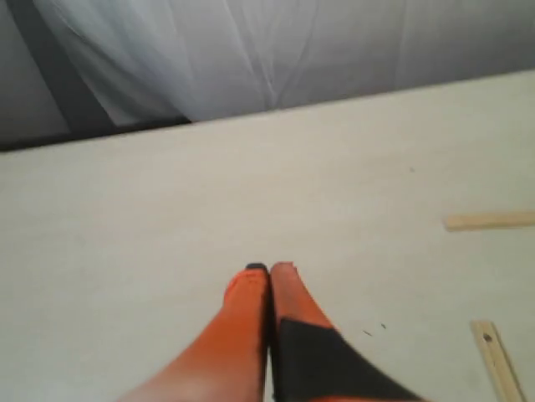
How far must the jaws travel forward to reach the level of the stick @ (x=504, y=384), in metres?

0.174 metres.

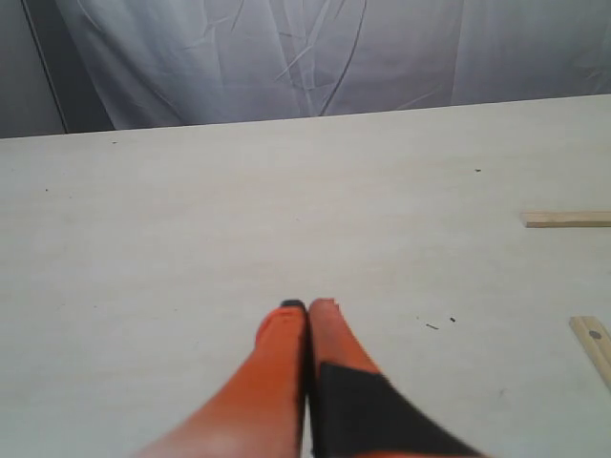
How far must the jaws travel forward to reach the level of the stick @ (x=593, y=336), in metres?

0.179 metres.

